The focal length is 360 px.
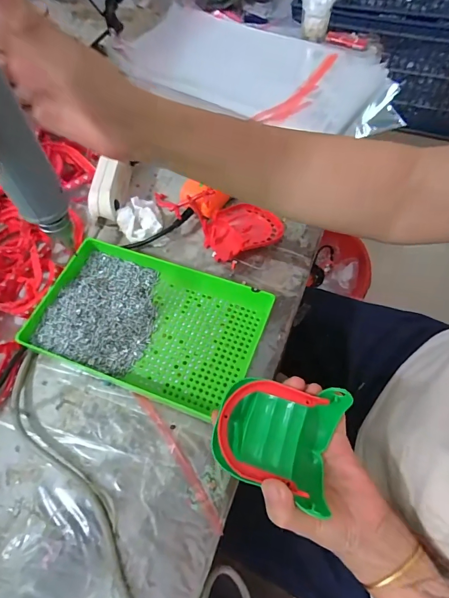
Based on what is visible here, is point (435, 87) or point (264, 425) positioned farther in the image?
point (435, 87)

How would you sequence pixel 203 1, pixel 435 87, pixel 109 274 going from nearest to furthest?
1. pixel 109 274
2. pixel 435 87
3. pixel 203 1

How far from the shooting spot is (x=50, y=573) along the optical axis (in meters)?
0.312

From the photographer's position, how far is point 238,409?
315 millimetres

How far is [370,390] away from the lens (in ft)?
1.553

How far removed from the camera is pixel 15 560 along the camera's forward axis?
1.035 ft

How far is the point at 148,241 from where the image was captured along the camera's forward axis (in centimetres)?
46.3

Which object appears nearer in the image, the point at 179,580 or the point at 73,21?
the point at 179,580

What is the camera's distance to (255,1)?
5.541 ft

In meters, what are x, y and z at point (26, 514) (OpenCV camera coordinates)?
(-0.183, 0.199, 0.333)

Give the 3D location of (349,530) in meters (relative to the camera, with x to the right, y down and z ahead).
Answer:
(0.097, 0.179, 0.280)

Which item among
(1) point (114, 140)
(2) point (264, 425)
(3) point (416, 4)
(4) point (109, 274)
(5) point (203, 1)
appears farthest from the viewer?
(5) point (203, 1)

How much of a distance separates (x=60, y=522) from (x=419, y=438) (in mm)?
342

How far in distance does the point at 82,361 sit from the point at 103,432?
0.076m

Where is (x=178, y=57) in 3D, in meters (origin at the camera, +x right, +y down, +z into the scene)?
(-0.082, -0.431, 0.644)

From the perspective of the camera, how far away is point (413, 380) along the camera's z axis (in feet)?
1.340

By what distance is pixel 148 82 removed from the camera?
65.4 cm

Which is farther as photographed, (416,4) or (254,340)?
(416,4)

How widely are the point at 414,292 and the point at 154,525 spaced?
1.050 meters

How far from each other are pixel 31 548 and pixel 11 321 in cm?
24.2

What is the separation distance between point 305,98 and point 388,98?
158 millimetres

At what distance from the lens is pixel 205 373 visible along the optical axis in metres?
0.378

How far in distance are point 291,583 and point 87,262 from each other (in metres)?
0.448
